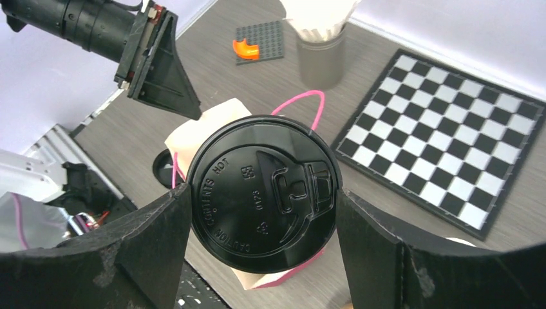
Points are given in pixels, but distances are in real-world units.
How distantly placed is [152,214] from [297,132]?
0.260 feet

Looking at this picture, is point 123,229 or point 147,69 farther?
point 147,69

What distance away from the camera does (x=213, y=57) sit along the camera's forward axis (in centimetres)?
77.4

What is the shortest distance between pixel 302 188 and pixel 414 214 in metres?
0.47

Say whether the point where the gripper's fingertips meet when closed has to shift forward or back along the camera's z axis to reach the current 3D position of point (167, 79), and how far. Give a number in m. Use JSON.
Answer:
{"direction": "forward", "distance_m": 0.162}

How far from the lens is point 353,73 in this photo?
670 millimetres

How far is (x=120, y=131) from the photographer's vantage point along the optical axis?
734mm

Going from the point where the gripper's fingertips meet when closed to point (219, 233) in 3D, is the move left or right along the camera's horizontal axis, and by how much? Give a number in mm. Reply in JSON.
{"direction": "left", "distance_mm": 23}

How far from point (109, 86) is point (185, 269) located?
608 mm

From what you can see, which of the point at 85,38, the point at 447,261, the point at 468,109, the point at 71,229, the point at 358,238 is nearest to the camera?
the point at 447,261

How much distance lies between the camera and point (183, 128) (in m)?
0.37

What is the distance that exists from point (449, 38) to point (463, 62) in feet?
0.21

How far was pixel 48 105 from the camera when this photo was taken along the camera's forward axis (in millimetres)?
738

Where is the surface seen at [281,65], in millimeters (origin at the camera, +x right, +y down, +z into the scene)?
(30, -240, 720)

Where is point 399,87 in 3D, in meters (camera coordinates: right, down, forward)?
(0.287, -0.157, 0.612)

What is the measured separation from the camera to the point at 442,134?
1.820 feet

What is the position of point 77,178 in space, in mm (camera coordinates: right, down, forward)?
(-381, 41, 548)

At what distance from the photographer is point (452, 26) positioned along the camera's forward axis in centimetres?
59.0

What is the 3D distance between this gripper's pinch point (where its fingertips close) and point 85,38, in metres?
0.26

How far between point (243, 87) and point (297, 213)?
61.6cm

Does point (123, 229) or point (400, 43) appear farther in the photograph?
point (400, 43)

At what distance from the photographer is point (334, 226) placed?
14.4cm

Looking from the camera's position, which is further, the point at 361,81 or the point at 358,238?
the point at 361,81

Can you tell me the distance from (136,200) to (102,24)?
462 millimetres

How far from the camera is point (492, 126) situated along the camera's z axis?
543 mm

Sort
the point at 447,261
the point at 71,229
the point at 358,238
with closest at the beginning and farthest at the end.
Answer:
the point at 447,261, the point at 358,238, the point at 71,229

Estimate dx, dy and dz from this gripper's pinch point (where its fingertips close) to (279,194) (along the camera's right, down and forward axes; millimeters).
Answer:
(8, 1, -7)
